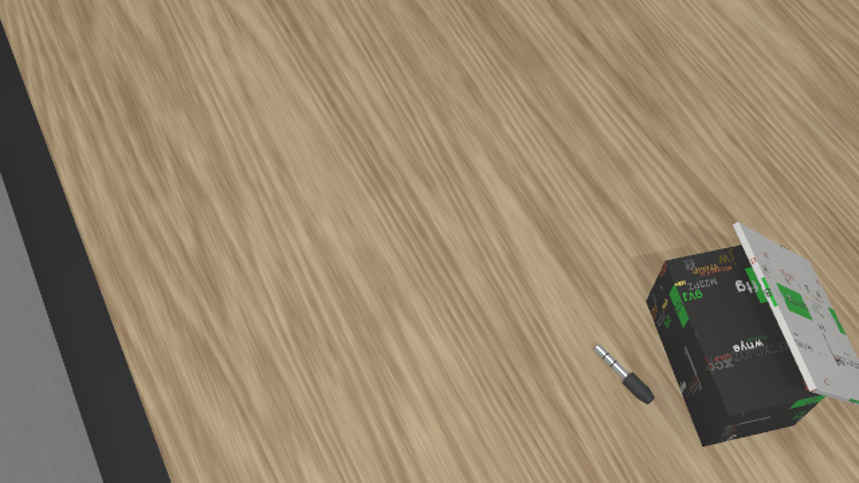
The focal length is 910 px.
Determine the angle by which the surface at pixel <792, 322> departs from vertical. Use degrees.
45

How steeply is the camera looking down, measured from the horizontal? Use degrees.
60

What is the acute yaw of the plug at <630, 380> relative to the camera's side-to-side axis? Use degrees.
50

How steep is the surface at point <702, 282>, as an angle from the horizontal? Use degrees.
0

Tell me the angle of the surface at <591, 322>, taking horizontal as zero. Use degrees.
0

